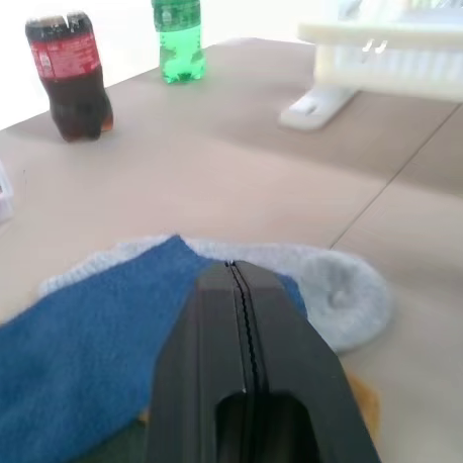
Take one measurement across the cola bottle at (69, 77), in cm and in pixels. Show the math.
Physical size ≈ 5.9 cm
Edge pixels: (43, 84), (102, 70)
Apparent size = √((102 - 43)² + (84 - 70)²) = 61 px
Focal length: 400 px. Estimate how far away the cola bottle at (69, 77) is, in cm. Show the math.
Depth = focal length × physical size / apparent size = 400 × 5.9 / 61 = 38.7 cm
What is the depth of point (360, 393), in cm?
16.1
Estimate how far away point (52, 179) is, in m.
0.369
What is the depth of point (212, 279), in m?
0.082
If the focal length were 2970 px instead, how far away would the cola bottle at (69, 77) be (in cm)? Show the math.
Depth = focal length × physical size / apparent size = 2970 × 5.9 / 61 = 287.3 cm
